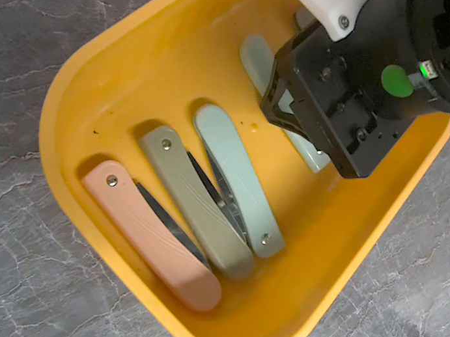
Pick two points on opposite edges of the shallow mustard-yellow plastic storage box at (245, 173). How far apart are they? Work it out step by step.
Physical size: about 16.6 cm
Edge pixels: (85, 46), (358, 263)
Size in pixels = sqrt((358 - 85)^2 + (263 - 46)^2) = 349 px
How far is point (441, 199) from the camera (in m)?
0.373
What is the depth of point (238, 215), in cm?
27.5
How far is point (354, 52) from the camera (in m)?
0.197
